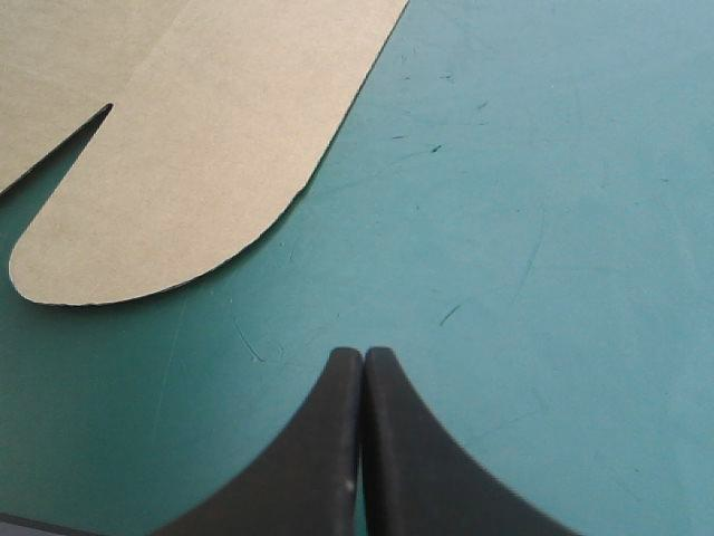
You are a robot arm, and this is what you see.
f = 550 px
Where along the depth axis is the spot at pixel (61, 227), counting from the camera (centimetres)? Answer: 22.6 centimetres.
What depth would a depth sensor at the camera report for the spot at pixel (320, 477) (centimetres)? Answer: 7.2 centimetres.
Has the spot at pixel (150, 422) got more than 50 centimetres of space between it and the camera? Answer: No.
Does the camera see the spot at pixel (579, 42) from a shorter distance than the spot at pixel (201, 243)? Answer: No.
